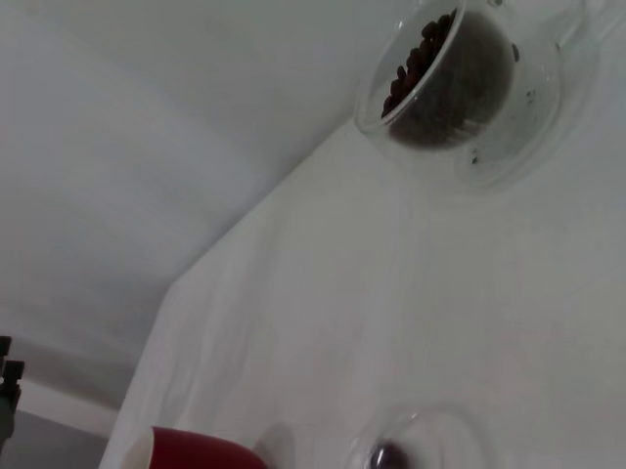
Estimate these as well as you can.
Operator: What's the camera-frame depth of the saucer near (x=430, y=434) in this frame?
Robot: 10.8 in
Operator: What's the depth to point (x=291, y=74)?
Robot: 22.4 in
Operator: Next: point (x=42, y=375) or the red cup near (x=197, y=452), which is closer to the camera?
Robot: the red cup near (x=197, y=452)
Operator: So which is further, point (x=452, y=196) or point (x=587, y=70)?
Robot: point (x=452, y=196)
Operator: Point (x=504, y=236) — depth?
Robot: 11.5 in
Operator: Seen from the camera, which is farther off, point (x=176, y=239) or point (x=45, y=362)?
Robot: point (x=45, y=362)
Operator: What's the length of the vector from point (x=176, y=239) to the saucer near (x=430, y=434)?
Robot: 25.8 in
